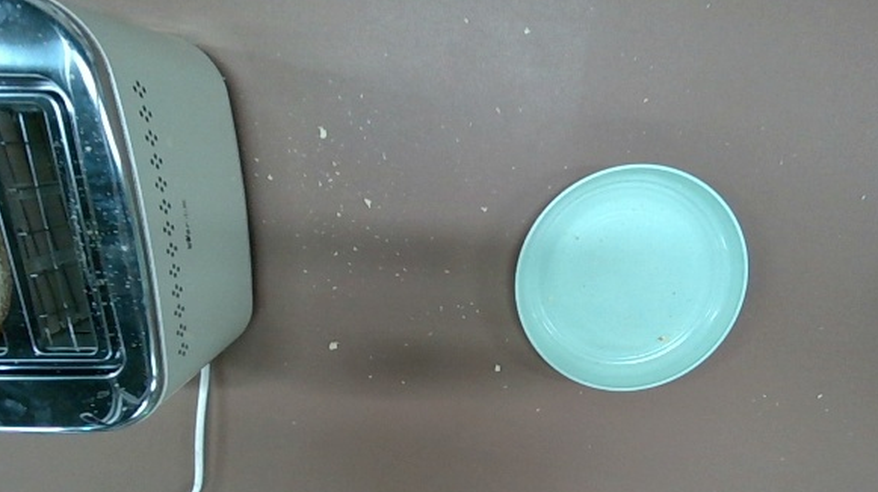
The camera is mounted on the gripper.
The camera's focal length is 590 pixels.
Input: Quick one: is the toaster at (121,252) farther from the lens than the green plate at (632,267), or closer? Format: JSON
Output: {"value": "closer"}
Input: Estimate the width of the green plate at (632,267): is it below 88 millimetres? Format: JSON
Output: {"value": false}
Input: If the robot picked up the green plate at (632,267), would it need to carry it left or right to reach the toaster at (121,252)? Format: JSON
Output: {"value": "left"}
